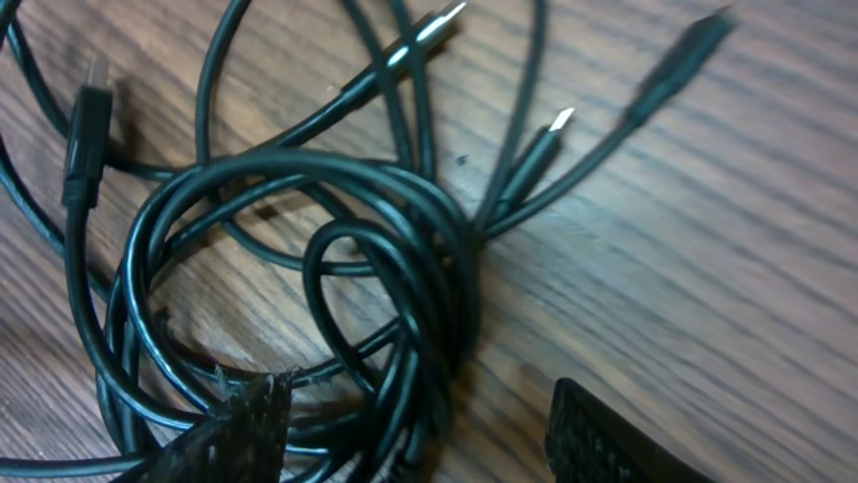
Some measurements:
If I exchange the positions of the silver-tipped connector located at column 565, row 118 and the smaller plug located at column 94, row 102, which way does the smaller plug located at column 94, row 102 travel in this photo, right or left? right
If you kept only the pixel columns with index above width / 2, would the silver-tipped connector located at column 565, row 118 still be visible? yes
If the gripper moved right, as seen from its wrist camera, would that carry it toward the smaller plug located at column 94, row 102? no
